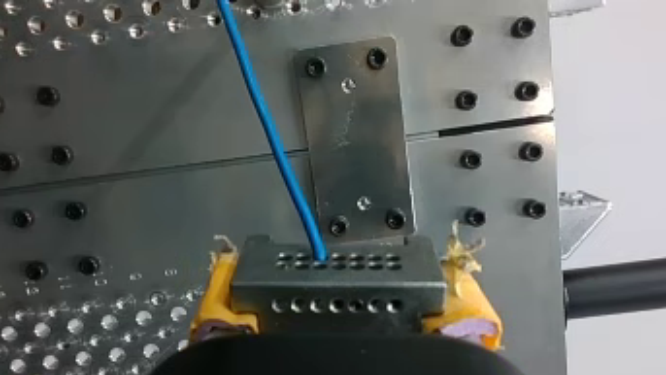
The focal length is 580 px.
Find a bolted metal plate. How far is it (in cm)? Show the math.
Location: (348, 72)
Opposite edges: (344, 45), (372, 238)
Span in pixels = √((372 - 344)² + (238 - 45)²) = 195 px
Physical span ≈ 9.8 cm
Distance = focal length · physical span / span in pixels = 580 · 9.8 / 195 = 29.1 cm
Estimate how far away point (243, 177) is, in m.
0.312
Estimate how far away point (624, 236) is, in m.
0.356
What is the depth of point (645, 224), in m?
0.355
